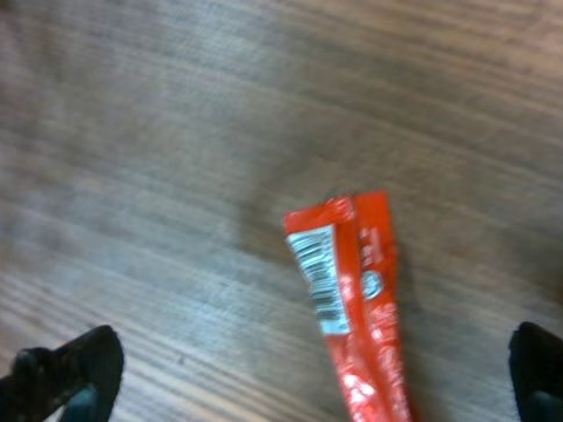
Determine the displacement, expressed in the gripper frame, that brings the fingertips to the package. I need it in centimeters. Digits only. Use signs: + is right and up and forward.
0.8, 1.4, 2.8
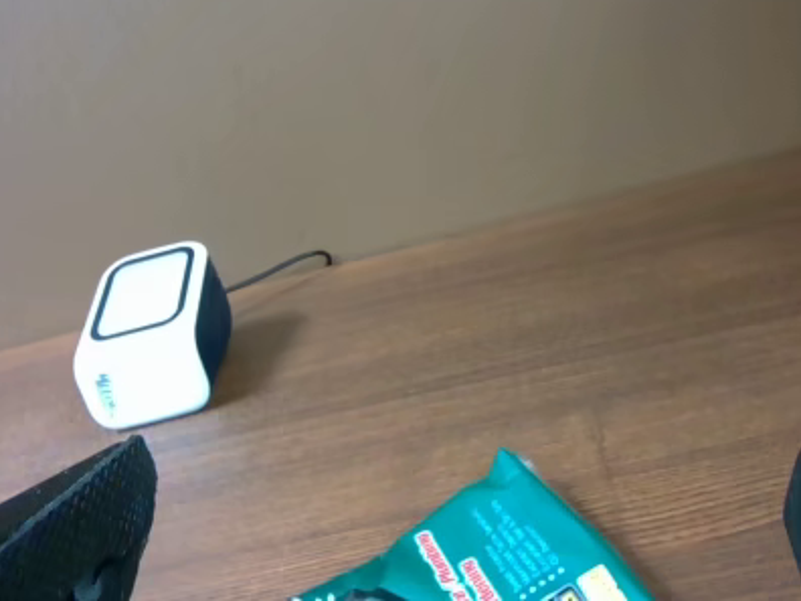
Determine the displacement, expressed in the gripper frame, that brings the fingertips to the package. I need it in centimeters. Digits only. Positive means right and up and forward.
1.4, -15.8, 12.0
